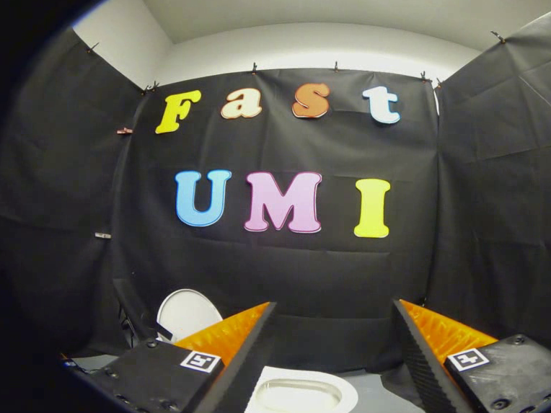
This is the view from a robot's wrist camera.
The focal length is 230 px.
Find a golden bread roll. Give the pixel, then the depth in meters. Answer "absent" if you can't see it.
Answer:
absent
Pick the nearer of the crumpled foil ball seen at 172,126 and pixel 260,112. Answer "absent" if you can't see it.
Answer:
absent
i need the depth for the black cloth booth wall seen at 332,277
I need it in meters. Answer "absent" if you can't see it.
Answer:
Roughly 1.027 m.
